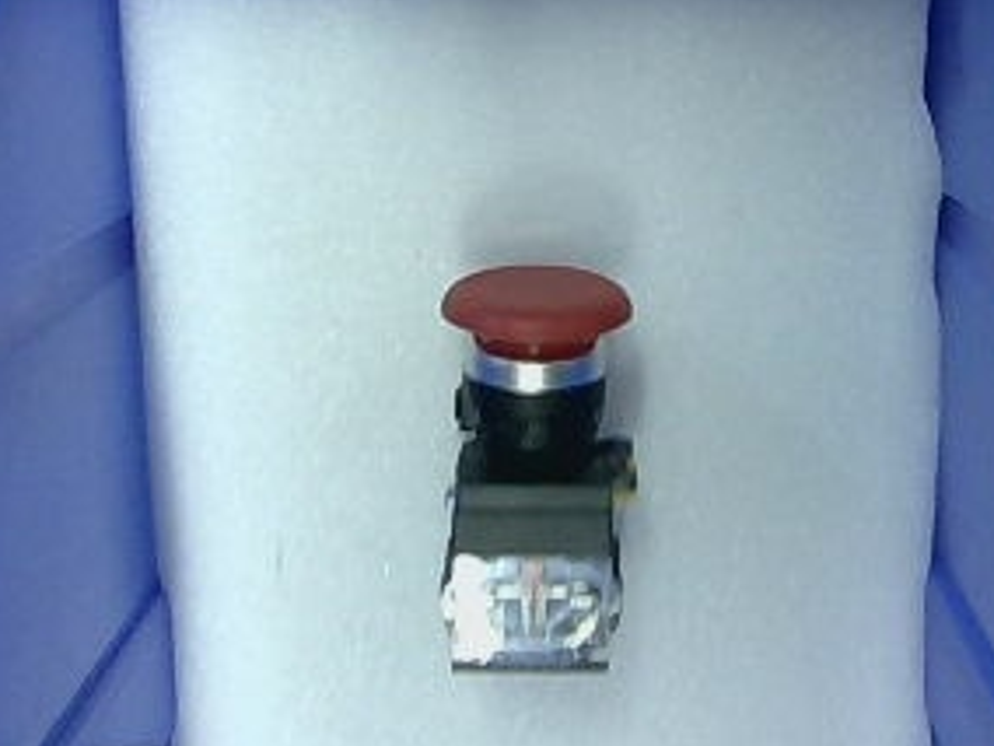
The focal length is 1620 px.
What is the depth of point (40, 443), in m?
0.30
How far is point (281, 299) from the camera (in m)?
0.35
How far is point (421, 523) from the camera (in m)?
0.36
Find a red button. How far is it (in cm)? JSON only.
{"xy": [530, 313], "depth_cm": 31.6}
